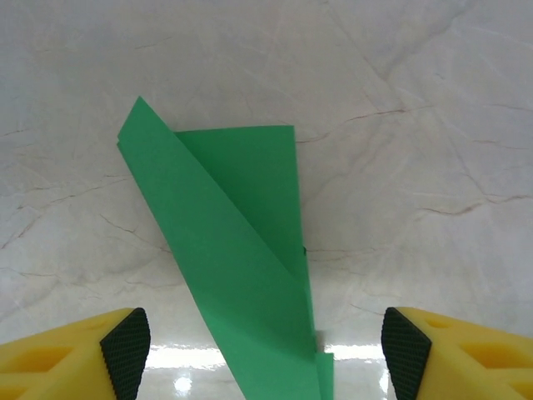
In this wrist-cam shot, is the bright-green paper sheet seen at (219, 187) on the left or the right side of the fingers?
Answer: Left
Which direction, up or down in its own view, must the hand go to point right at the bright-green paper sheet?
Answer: Up
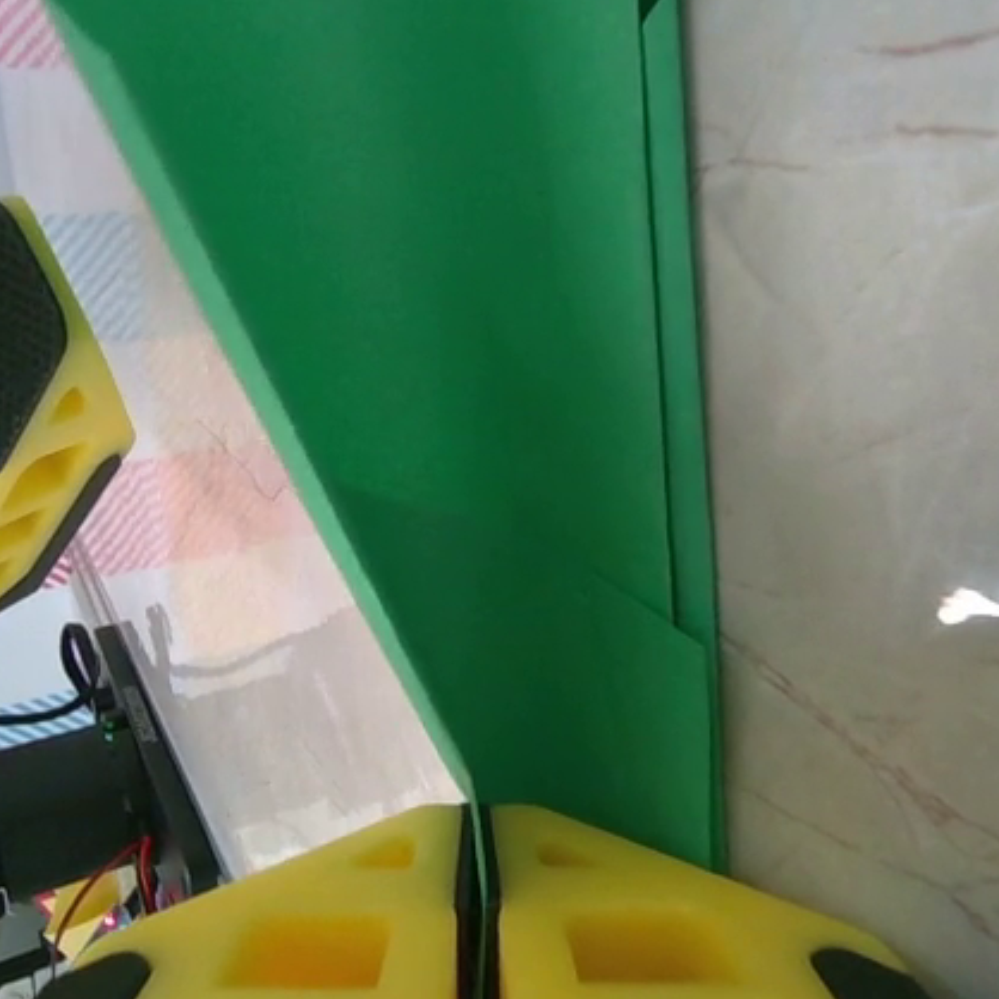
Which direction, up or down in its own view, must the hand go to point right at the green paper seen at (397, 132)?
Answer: Up
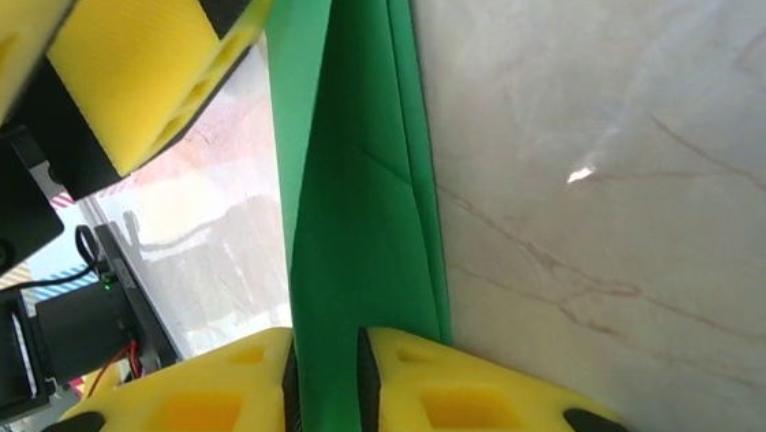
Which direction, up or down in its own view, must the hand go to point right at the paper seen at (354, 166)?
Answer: Up
